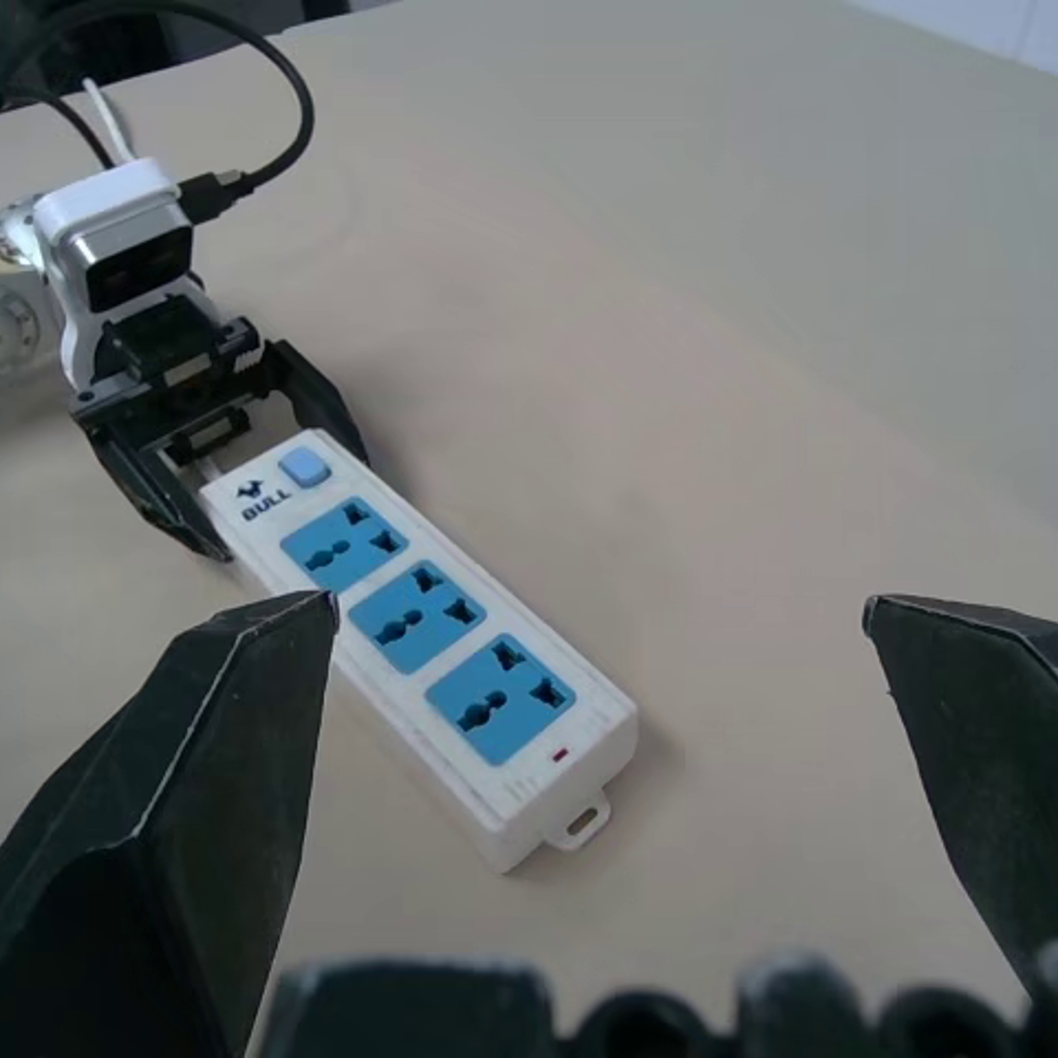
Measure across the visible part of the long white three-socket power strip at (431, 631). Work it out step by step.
Actual span ≈ 5.5 cm
Opposite edges: (360, 695), (492, 579)
Span in the image = √((492 - 360)² + (695 - 579)²) = 176 px
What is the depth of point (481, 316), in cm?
42.9
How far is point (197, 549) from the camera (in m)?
0.31
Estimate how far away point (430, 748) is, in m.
0.25
